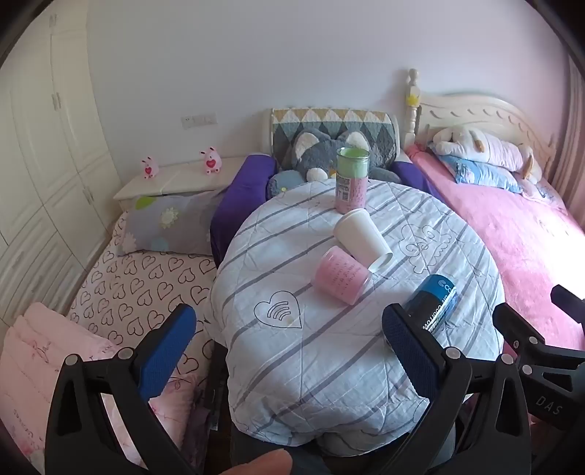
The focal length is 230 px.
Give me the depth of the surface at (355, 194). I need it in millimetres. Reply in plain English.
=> The surface at (355, 194) has a depth from the camera of 438 millimetres.
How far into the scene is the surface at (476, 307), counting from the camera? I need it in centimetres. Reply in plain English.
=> In this image, the depth of the surface at (476, 307) is roughly 26.8 centimetres.
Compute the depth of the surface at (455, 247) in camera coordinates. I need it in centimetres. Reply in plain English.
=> Along the camera's viewing axis, the surface at (455, 247) is 37.6 centimetres out.
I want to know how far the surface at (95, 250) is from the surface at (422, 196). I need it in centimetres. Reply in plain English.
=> Measured in 3D, the distance from the surface at (95, 250) to the surface at (422, 196) is 208.2 centimetres.
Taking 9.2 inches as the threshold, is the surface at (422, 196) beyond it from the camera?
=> yep
